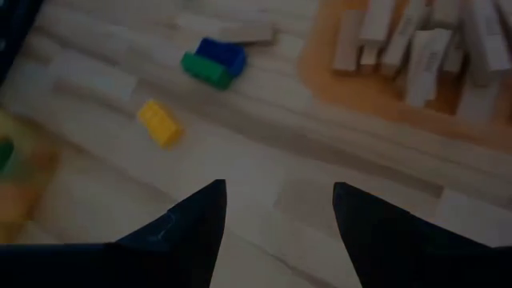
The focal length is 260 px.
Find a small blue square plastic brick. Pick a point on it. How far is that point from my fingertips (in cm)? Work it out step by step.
Where the fingertips would meet: at (283, 189), depth: about 10.9 cm
Small blue square plastic brick: at (226, 53), depth: about 32.7 cm
Ahead = object depth - fingertip depth = 32.7 - 10.9 = 21.8 cm
Right of the fingertips: about -5.0 cm
Down from the fingertips: about -13.5 cm
Total distance = sqrt(ahead^2 + right^2 + down^2) = sqrt(21.8^2 + (-5.0)^2 + (-13.5)^2) = 26.1 cm
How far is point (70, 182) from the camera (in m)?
0.399
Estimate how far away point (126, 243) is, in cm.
5.8
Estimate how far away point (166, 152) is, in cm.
35.7
